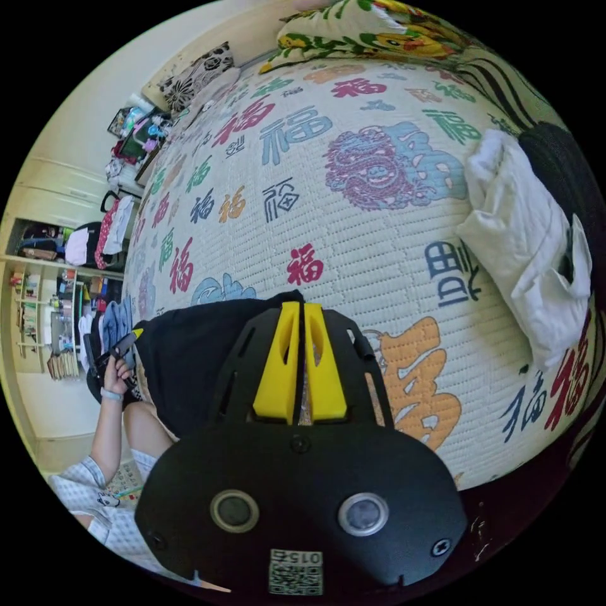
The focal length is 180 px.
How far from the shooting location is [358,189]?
17.1cm

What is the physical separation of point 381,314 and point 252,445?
152 mm

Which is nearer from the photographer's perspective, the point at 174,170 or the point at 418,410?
the point at 418,410

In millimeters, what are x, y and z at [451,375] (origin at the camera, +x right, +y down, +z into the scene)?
(145, 66, 126)

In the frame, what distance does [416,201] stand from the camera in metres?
0.146

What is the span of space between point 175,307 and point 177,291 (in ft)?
0.110

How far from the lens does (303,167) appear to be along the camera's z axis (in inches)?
7.99

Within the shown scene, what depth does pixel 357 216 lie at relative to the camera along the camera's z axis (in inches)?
6.76

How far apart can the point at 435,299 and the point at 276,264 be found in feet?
0.587

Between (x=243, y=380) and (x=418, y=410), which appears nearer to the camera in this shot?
(x=243, y=380)

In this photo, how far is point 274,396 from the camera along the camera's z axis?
0.063 m

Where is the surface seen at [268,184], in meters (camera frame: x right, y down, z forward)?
(-0.047, -0.183, 0.226)

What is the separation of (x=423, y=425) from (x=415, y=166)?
29.0 centimetres

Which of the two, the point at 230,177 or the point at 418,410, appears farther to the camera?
the point at 230,177

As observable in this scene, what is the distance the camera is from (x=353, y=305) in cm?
17.0

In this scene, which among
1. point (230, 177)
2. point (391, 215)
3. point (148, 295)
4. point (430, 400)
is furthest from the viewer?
point (148, 295)

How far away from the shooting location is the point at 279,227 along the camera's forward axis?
213 mm

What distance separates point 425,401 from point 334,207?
22.8 centimetres

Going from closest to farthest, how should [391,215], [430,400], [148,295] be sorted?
[430,400]
[391,215]
[148,295]

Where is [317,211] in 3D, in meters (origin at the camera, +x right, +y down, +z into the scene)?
(0.020, -0.114, 0.191)

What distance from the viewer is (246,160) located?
0.257 metres

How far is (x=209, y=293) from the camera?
0.265m

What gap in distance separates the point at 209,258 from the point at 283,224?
0.485 feet
